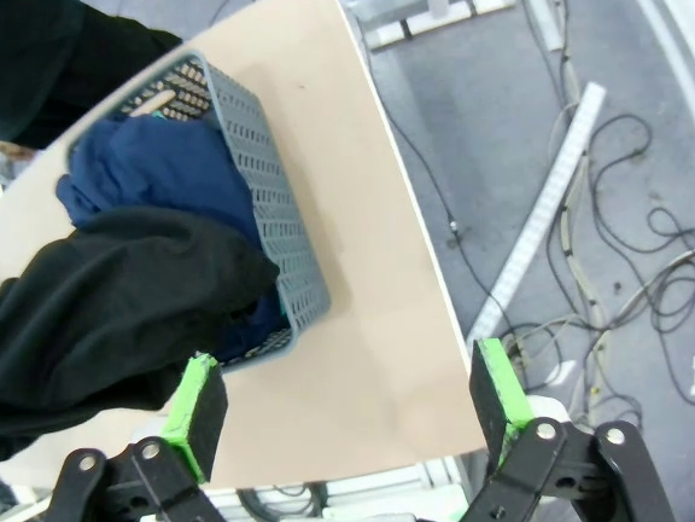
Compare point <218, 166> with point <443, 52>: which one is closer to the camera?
Point <218, 166>
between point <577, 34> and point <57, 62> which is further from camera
Point <577, 34>
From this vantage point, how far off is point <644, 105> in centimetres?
110.0 cm
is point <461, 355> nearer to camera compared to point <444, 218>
Yes
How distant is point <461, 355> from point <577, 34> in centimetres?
123.0 cm
